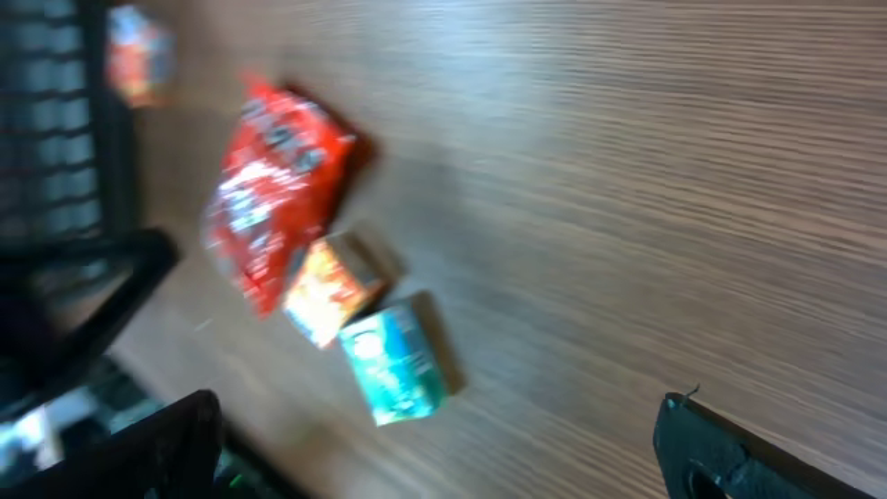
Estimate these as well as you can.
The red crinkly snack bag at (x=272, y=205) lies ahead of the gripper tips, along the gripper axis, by 0.225 meters.
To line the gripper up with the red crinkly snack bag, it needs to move 0.118 meters to the left.
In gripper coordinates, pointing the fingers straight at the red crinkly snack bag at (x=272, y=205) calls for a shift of 0.118 meters to the left and 0.032 meters down.
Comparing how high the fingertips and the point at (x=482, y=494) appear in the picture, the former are higher.
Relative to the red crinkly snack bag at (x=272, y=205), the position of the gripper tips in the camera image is lower.
